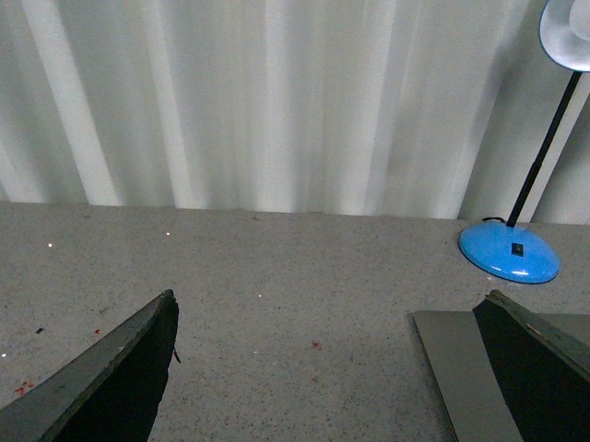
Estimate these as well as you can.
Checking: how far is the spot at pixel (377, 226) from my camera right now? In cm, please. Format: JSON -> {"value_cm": 60.7}
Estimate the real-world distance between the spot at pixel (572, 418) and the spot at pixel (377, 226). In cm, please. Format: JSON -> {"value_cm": 54.5}
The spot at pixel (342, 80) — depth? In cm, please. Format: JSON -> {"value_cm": 52.8}
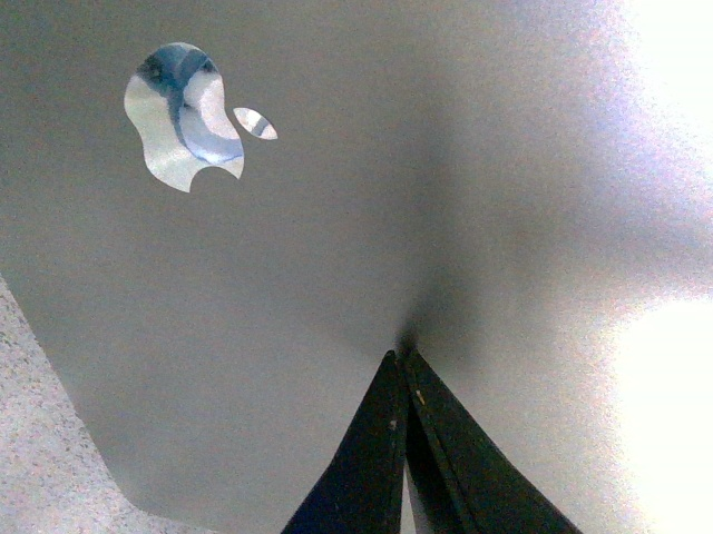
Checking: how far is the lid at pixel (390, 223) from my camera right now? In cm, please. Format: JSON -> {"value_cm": 8.8}
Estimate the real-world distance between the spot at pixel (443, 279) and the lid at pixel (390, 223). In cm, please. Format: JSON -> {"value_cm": 1.6}
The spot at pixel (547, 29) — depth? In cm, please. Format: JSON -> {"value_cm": 6.5}
